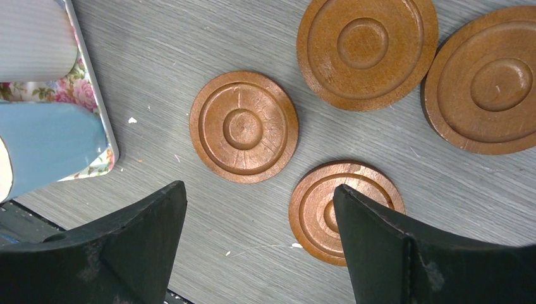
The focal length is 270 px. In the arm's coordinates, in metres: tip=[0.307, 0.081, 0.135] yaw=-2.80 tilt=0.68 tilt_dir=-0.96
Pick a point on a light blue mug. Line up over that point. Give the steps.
Light blue mug: at (44, 149)
Going straight down, the gripper lands at: (285, 148)
Gap right in the picture ≈ -0.210 m
Gap up in the picture ≈ 0.001 m
Picture right, in the arm's axes = (cos(yaw), sin(yaw)) = (cos(-2.80), sin(-2.80)) = (-0.942, -0.335)
Picture up, in the arm's axes = (-sin(yaw), cos(yaw)) = (0.335, -0.942)
Move = gap right · picture right + gap up · picture up = -0.210 · (-0.942, -0.335) + 0.001 · (0.335, -0.942) = (0.198, 0.069) m
New position = tip + move = (0.307, 0.081) + (0.198, 0.069) = (0.505, 0.150) m
Distance to move = √(0.198² + 0.069²) = 0.210 m
Lined up to begin with (within 0.02 m)? 0.210 ≥ 0.02, so no
